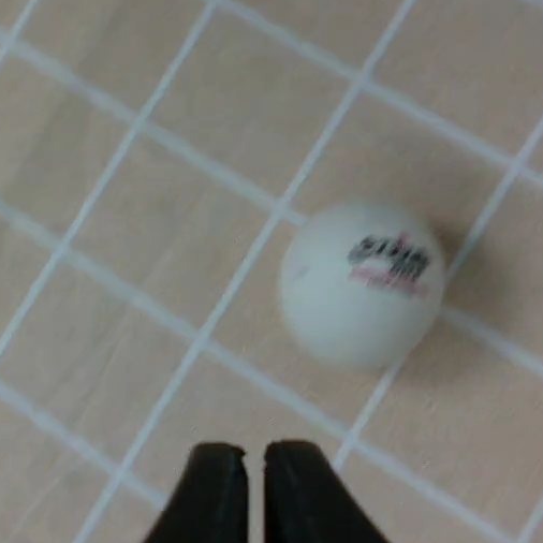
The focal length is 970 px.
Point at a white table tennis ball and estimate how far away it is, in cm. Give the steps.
Pixel: (363, 278)
Endpoints: (361, 203), (361, 369)
Size in pixels = 369 - 203 = 166 px
Actual size ≈ 3.9 cm
Depth = focal length * actual size / size in pixels = 970 * 3.9 / 166 = 22.8 cm
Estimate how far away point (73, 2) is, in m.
0.283
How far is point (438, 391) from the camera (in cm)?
25.1
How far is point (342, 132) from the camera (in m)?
0.265
